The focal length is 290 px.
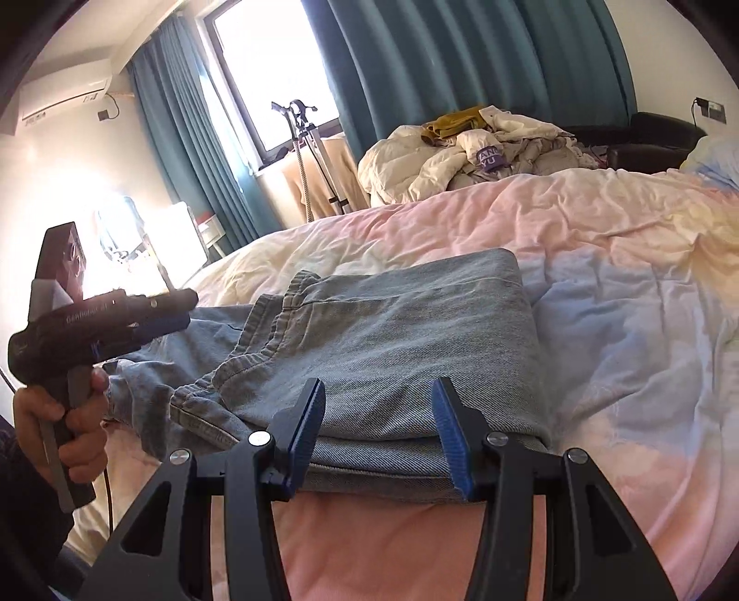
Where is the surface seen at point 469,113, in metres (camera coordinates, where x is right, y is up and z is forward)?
(0.367, 0.772, 0.869)

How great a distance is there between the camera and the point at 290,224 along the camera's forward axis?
1687mm

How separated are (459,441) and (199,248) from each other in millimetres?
1521

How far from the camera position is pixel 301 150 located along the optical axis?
47.13 inches

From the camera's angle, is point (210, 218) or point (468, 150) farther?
point (210, 218)

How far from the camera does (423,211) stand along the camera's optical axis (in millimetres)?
463

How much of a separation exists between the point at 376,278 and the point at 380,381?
158 mm

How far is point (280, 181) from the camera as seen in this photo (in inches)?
58.47

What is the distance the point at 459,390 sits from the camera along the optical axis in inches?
5.79

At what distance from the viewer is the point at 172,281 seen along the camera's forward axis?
1037 millimetres

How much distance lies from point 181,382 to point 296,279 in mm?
190

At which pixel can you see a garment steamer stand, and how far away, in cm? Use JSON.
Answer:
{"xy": [325, 166], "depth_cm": 116.2}

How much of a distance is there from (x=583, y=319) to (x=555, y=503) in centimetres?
20.9

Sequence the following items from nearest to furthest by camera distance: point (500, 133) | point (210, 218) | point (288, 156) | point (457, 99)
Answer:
point (500, 133) < point (457, 99) < point (288, 156) < point (210, 218)

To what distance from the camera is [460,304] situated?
209 millimetres

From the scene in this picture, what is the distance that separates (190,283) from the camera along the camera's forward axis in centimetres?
62.3

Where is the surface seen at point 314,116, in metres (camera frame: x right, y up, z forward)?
(-0.271, 0.863, 1.023)

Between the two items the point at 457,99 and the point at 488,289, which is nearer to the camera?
the point at 488,289
